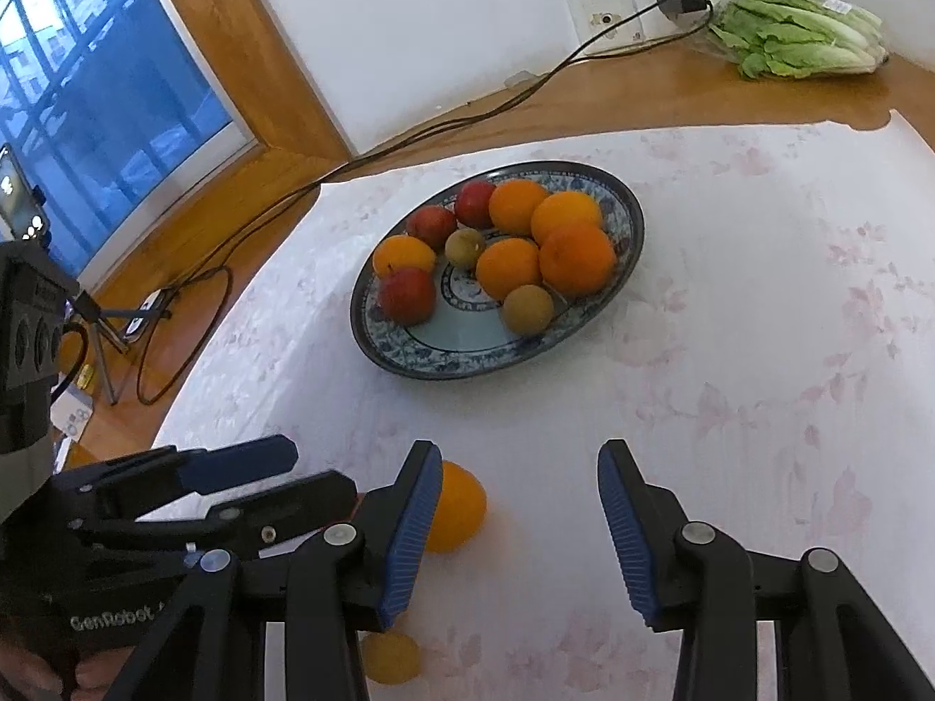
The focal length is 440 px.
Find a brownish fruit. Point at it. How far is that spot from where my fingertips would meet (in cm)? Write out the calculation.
Where the fingertips would meet: pixel (526, 459), depth: about 12.9 cm
Brownish fruit: pixel (406, 290), depth: about 22.2 cm
Ahead = object depth - fingertip depth = 22.2 - 12.9 = 9.3 cm
Right of the fingertips: about -6.2 cm
Down from the fingertips: about -6.2 cm
Total distance = sqrt(ahead^2 + right^2 + down^2) = sqrt(9.3^2 + (-6.2)^2 + (-6.2)^2) = 12.8 cm
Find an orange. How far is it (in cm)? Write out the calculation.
Pixel: (507, 265)
Edges: (477, 281), (538, 252)
Size in pixels = sqrt((538 - 477)^2 + (281 - 252)^2) = 68 px
Real size: about 3.3 cm
Depth = focal length * real size / size in pixels = 440 * 3.3 / 68 = 21.4 cm
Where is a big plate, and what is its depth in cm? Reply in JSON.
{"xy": [464, 341], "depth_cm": 22.0}
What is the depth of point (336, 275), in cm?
31.6
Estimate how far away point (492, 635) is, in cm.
13.3
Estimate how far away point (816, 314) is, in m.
0.165
